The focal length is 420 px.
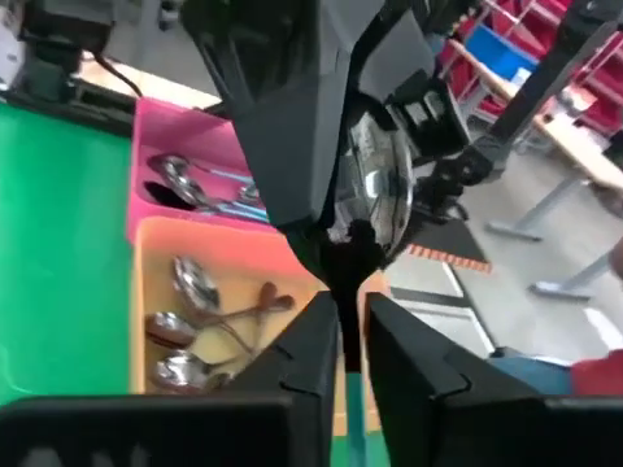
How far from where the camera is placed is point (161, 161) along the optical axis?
0.497m

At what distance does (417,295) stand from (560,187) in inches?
69.65

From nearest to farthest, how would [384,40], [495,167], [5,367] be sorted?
[384,40] → [5,367] → [495,167]

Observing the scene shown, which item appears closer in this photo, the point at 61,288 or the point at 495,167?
the point at 61,288

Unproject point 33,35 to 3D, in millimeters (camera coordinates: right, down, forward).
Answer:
(-286, -203, 429)

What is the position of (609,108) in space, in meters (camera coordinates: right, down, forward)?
(3.241, -1.363, 4.539)

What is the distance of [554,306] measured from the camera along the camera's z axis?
8.425 feet

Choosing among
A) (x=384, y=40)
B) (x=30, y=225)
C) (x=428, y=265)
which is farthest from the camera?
(x=428, y=265)

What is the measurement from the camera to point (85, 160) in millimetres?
453

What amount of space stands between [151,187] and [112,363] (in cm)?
20.7

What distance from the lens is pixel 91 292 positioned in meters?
0.353

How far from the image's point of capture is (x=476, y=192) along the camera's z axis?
3.266 meters

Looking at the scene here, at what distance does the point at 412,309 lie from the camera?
1882 mm

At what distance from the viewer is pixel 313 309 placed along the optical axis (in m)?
0.093

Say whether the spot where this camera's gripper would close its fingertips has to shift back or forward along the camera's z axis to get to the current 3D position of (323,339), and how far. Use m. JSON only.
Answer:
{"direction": "back", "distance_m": 0.032}

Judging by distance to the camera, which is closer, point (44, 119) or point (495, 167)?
point (44, 119)

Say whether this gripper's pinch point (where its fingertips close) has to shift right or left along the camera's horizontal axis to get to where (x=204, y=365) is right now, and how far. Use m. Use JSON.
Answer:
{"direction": "left", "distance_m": 0.098}

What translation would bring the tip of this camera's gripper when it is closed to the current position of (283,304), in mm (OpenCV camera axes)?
(-39, 53, 328)

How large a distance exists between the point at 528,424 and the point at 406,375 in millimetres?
34

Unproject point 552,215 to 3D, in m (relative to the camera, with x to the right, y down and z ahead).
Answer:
(2.133, -0.154, 3.704)

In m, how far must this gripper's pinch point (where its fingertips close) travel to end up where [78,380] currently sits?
0.277

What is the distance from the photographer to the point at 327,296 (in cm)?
10.3

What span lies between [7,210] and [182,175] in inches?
7.01

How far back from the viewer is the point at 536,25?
3.889 meters

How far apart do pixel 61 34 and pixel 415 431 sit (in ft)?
1.696

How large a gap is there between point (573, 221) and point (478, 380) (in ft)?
14.776

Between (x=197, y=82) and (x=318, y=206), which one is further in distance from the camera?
(x=197, y=82)
